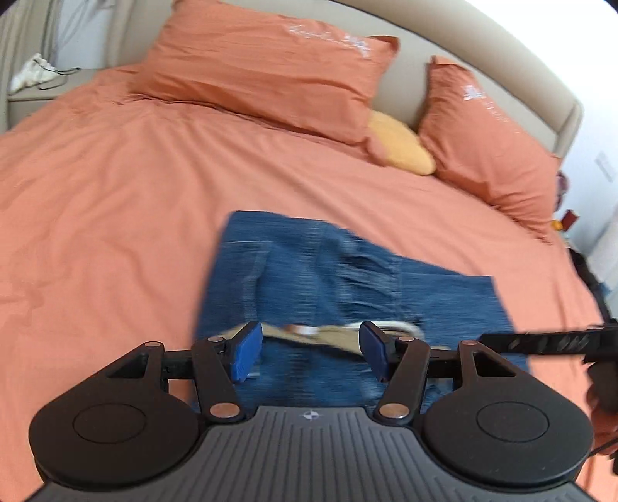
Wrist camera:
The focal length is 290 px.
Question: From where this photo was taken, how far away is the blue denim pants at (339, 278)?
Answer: It's roughly 10.7in from the lens.

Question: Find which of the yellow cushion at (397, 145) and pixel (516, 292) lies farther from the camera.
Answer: The yellow cushion at (397, 145) is further away.

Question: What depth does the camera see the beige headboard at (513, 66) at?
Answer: 27.3in or so.

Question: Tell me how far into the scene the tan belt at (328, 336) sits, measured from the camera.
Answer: Approximately 8.5in.

